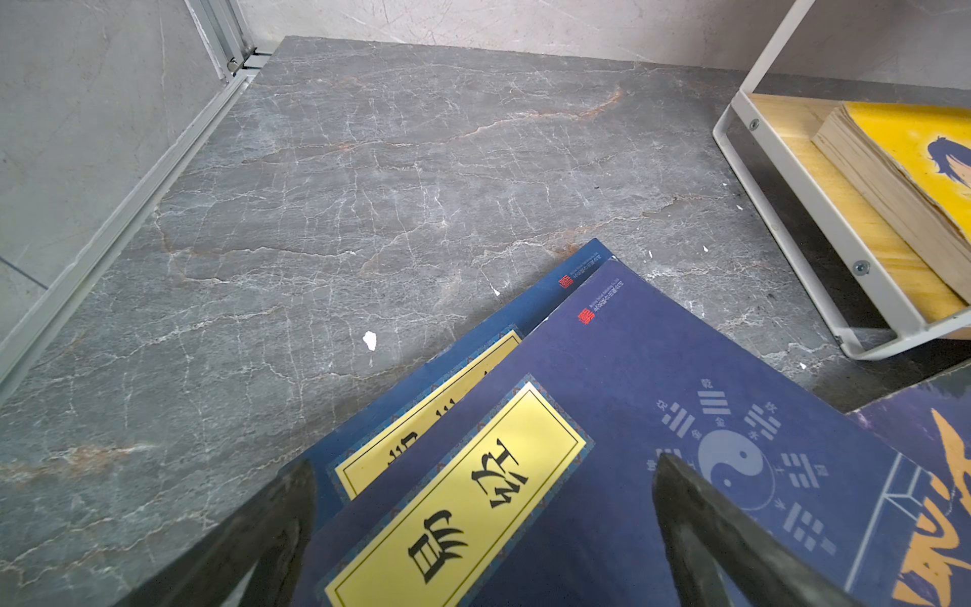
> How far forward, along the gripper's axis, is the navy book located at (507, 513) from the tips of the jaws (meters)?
0.010 meters.
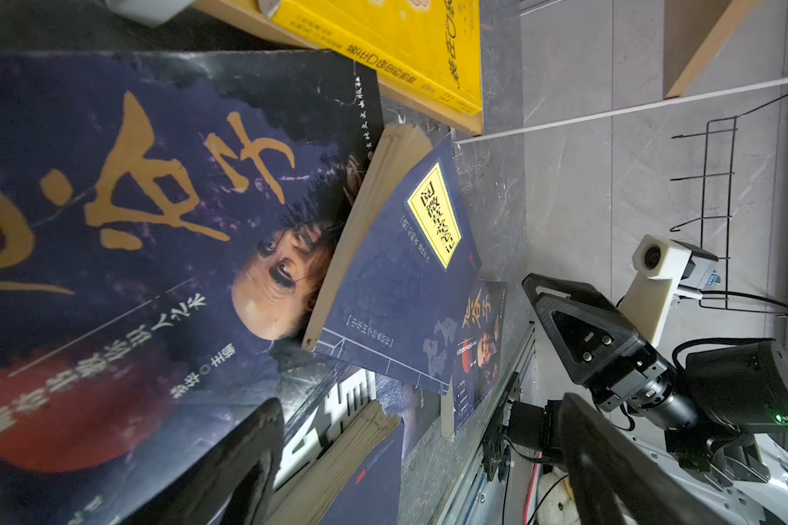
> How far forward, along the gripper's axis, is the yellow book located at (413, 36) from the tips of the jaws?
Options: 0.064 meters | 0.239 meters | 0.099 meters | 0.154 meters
0.154 meters
